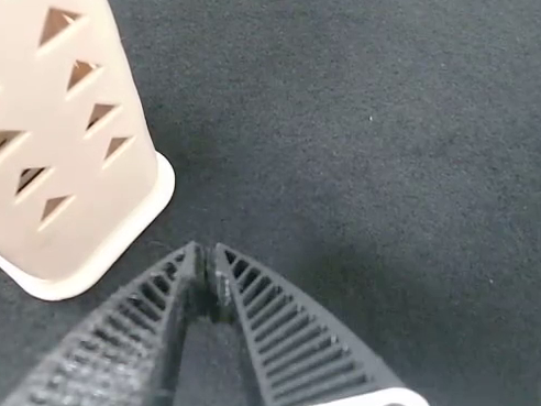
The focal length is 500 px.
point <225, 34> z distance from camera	23.3 cm
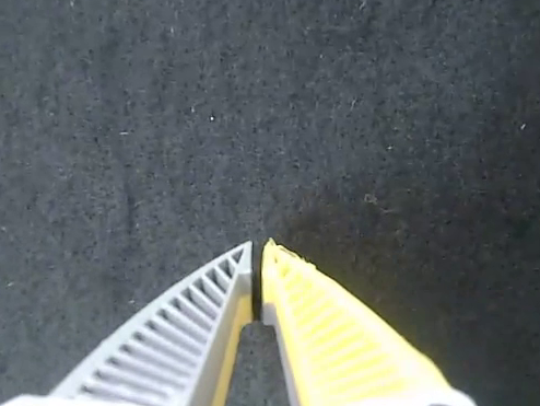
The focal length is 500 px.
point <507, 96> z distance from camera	13.2 cm
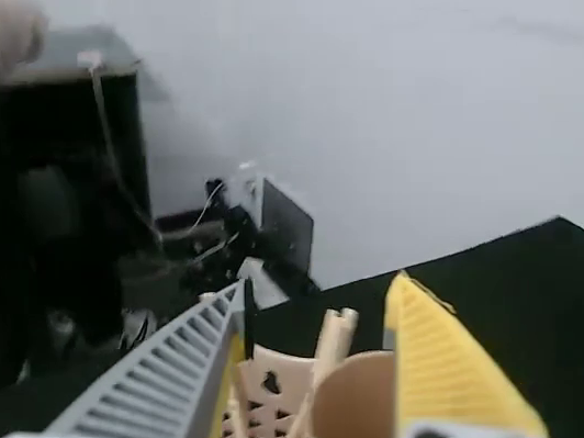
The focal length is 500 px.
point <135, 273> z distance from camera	160.5 cm
